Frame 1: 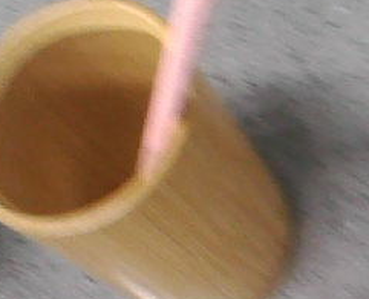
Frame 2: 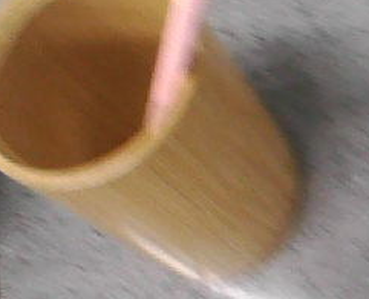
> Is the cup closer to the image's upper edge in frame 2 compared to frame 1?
yes
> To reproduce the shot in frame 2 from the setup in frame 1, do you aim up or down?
down
